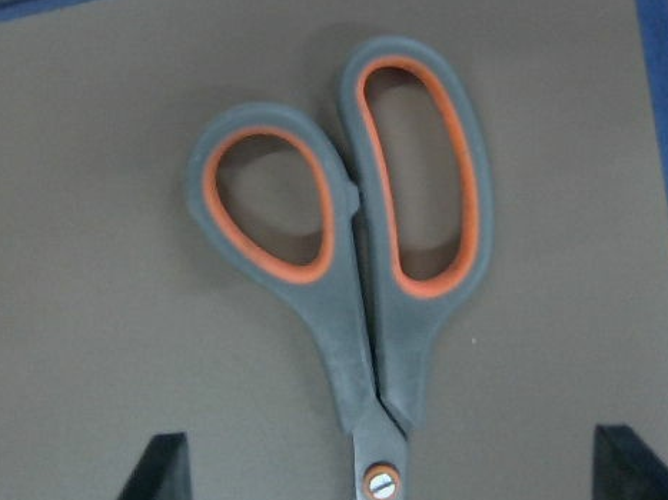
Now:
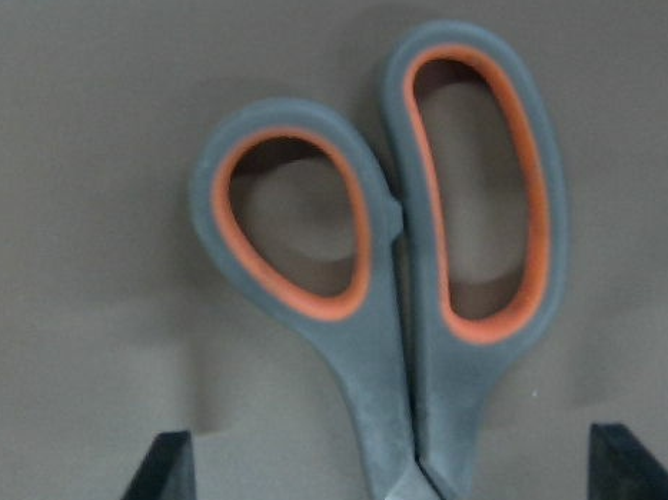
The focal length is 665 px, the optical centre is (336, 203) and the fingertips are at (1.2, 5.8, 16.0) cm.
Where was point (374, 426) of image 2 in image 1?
[342, 369]
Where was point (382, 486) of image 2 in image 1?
[350, 419]
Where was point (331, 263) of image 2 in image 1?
[301, 237]
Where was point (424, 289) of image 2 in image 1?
[378, 255]
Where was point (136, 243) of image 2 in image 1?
[139, 225]
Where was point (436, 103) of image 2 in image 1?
[384, 103]
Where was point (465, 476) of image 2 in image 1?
[418, 408]
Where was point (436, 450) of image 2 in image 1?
[394, 387]
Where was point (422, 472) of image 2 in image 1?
[383, 406]
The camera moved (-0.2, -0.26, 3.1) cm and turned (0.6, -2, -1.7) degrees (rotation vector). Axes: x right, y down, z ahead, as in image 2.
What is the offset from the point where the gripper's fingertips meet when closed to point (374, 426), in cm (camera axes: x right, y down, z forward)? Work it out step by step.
Same point in image 1: (342, 369)
Lens distortion: small
Corrected for the turn = (342, 369) rotated by (-0.6, 2, 1.7) degrees = (360, 377)
Disparity in y = 377 − 426 = -49 px
Pixels from centre = 377 − 203 = 174 px
Depth = (focal length × move down − pixels from centre × move ahead) / disparity = (665 × (-0.26) − 174 × 3.1) / (-49) = (-172.9 − 539.4) / (-49) = -712.3 / (-49) = 14.5 cm
Right of the camera = (x − centre x) × depth / focal length = (374 − 336) × 14.5 / 665 = 0.8 cm
Down from the camera = (y − centre y) × depth / focal length = (426 − 203) × 14.5 / 665 = 4.9 cm
Offset = (right, down, depth) − fingertips = (0.8, 4.9, 14.5) − (1.2, 5.8, 16.0) = (-0.4, -0.9, -1.5) cm
Between the fingers? maybe
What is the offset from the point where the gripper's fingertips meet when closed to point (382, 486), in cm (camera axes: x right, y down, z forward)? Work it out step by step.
Same point in image 1: (350, 419)
Lens distortion: small
Corrected for the turn = (350, 419) rotated by (-0.6, 2, 1.7) degrees = (367, 428)
Disparity in y = 428 − 486 = -58 px
Pixels from centre = 428 − 203 = 225 px
Depth = (focal length × move down − pixels from centre × move ahead) / disparity = (665 × (-0.26) − 225 × 3.1) / (-58) = (-172.9 − 697.5) / (-58) = -870.4 / (-58) = 15.0 cm
Right of the camera = (x − centre x) × depth / focal length = (382 − 336) × 15.0 / 665 = 1.0 cm
Down from the camera = (y − centre y) × depth / focal length = (486 − 203) × 15.0 / 665 = 6.4 cm
Offset = (right, down, depth) − fingertips = (1.0, 6.4, 15.0) − (1.2, 5.8, 16.0) = (-0.2, 0.6, -1.0) cm
Between the fingers? yes
